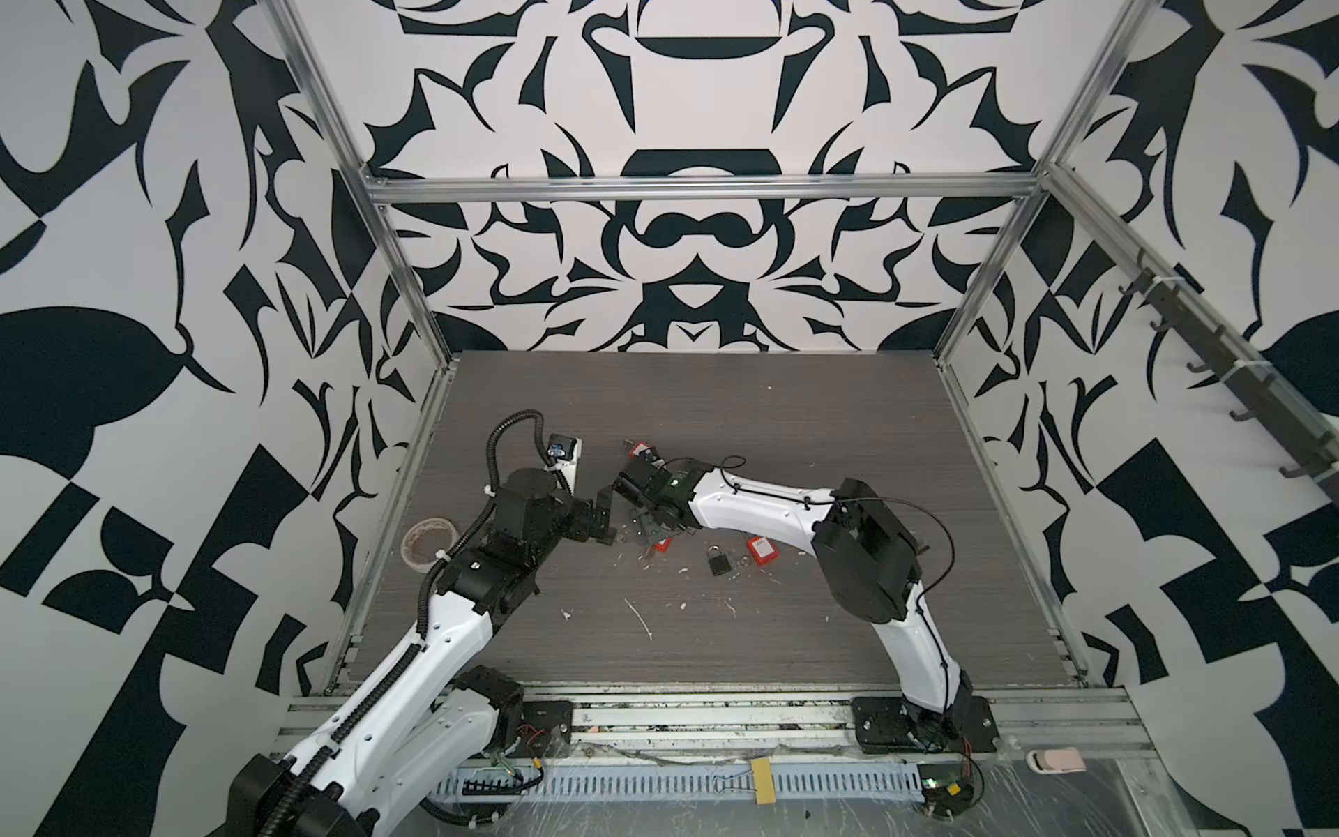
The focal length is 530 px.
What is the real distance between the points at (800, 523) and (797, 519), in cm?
0.6
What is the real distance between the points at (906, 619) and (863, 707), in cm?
30.0
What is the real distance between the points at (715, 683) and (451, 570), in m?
0.46
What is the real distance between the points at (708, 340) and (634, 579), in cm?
60.0
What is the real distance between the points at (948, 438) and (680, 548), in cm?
62.6
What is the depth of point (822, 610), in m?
0.87
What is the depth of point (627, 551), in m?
0.94
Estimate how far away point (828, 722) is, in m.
0.77
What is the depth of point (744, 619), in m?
0.86
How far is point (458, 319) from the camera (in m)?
1.22
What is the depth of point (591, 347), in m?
1.27
